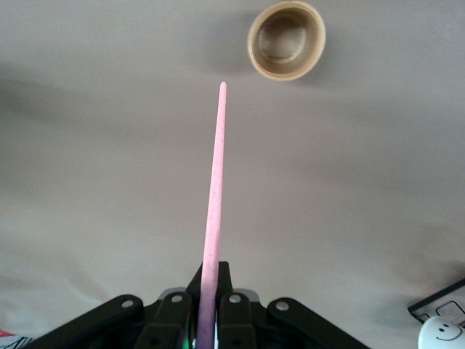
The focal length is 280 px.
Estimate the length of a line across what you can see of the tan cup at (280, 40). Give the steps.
True size ≈ 8.2 cm
Endpoints: (248, 40), (325, 40)
Apparent size = 325 - 248 = 77 px
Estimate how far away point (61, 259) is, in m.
0.677
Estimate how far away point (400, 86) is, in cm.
42.5
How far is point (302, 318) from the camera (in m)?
0.103
